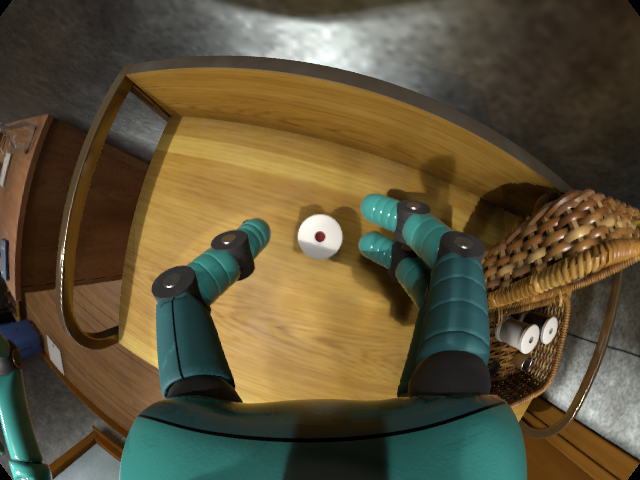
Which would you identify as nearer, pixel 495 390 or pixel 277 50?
pixel 277 50

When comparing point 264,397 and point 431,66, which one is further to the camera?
point 264,397

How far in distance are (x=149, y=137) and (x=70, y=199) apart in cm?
34.2

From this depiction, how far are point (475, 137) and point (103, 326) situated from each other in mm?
1820

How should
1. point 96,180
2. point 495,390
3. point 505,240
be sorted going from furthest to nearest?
1. point 96,180
2. point 495,390
3. point 505,240

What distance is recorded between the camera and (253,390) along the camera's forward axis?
0.18 meters

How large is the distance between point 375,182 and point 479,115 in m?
0.10

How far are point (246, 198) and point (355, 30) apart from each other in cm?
15.1

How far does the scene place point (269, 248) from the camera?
0.19m

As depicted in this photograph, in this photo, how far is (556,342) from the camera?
0.15 meters

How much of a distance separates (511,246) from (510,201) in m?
0.13

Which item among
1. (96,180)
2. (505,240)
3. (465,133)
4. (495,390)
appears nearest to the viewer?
(505,240)

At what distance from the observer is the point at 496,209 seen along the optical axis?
0.19 meters

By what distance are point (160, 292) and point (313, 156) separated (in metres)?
0.16

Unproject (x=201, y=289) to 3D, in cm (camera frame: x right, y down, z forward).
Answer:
(-4.6, 1.9, 8.2)

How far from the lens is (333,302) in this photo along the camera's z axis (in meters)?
0.19

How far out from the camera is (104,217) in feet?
1.66

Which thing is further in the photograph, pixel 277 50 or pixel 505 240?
pixel 277 50

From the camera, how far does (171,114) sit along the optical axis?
191mm

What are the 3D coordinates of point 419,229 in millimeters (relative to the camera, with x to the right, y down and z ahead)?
(40, -4, 88)

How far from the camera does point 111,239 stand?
0.56m

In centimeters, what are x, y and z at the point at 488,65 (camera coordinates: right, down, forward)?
(8.7, -9.0, 7.5)

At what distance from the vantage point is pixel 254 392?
0.18 meters
